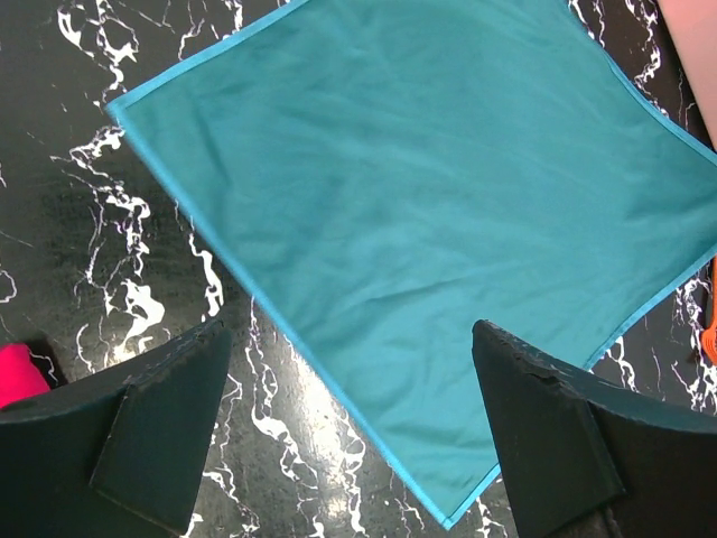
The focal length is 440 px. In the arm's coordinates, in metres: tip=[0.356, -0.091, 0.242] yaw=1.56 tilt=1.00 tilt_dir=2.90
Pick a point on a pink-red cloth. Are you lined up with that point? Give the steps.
Pink-red cloth: pixel (20, 380)
Going straight down, the gripper lands at: (264, 321)
Offset right in the picture ≈ -0.156 m
Offset up in the picture ≈ -0.039 m
Picture right, in the arm's axes = (cos(yaw), sin(yaw)) = (cos(1.56), sin(1.56)) = (0.011, 1.000)
Picture up, in the arm's axes = (-sin(yaw), cos(yaw)) = (-1.000, 0.011)
Move = offset right * picture right + offset up * picture up = -0.156 * (0.011, 1.000) + (-0.039) * (-1.000, 0.011) = (0.037, -0.156) m
Goal = tip + move = (0.356, -0.091) + (0.037, -0.156) = (0.393, -0.247) m
Distance to move = sqrt(0.037^2 + (-0.156)^2) = 0.160 m
Lined up (within 0.02 m)? 0.160 >= 0.02, so no
